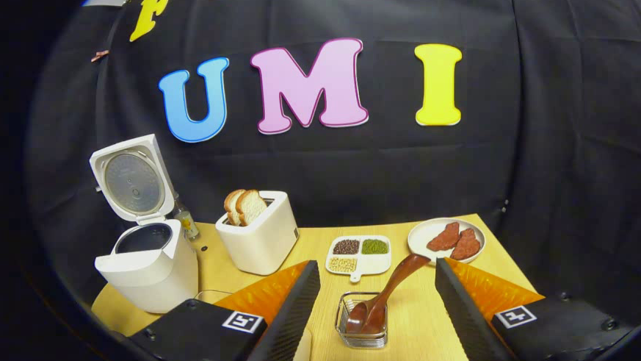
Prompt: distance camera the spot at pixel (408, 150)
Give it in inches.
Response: 27.4

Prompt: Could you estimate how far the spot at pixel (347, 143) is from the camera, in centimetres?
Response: 71.8

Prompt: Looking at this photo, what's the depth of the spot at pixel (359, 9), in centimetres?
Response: 54.5

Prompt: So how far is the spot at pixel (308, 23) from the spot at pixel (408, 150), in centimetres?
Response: 57.2

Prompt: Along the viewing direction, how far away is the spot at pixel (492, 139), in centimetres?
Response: 63.7

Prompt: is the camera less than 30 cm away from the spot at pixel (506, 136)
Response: no

